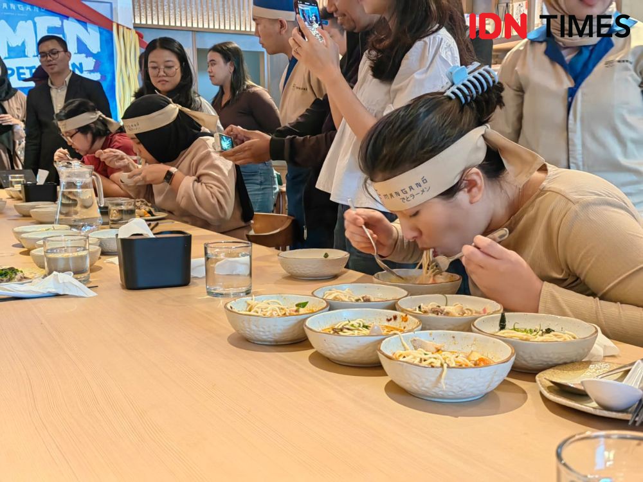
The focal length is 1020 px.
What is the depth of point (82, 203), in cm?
235.8
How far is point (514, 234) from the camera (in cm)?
162.8
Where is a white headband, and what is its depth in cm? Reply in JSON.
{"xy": [455, 168], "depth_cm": 153.7}
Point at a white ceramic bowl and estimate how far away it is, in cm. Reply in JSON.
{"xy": [452, 376], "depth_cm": 123.1}
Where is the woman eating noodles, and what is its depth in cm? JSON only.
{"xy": [182, 167], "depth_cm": 285.7}
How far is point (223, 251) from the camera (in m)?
1.739
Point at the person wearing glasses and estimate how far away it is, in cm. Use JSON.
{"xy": [54, 103], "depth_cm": 462.4}
